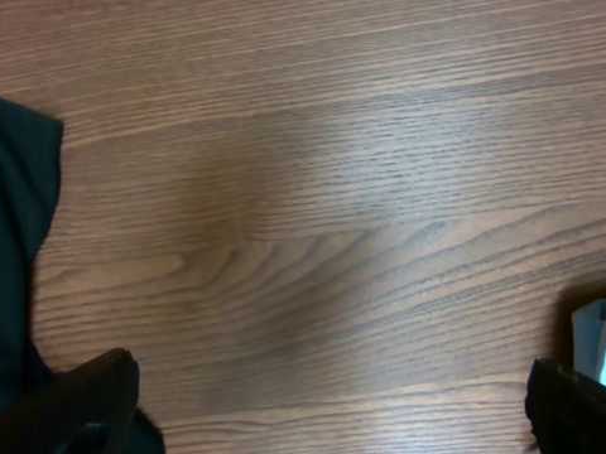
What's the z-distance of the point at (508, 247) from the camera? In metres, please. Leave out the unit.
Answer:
0.280
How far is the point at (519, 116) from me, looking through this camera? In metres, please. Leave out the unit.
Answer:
0.271
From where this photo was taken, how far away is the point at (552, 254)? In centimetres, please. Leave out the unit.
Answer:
27.9
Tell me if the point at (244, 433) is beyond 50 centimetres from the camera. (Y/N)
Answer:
N.
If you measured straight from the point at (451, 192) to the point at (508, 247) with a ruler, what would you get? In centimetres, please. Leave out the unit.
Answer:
5.7
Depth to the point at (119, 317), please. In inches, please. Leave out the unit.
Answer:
12.0
